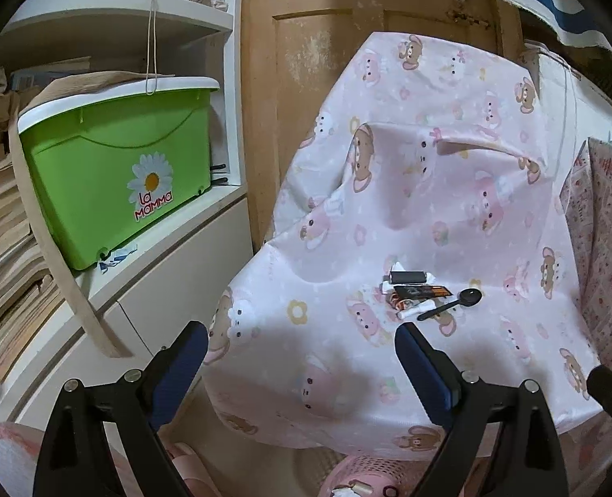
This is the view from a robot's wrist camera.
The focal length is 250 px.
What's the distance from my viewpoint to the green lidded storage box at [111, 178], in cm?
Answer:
28.7
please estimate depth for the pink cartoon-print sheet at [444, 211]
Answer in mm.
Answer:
285
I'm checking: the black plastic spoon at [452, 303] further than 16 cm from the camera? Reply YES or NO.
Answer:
YES
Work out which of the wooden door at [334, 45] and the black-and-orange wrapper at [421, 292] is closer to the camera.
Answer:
black-and-orange wrapper
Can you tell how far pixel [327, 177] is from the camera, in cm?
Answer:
39.6
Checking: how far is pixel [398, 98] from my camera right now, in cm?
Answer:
39.8
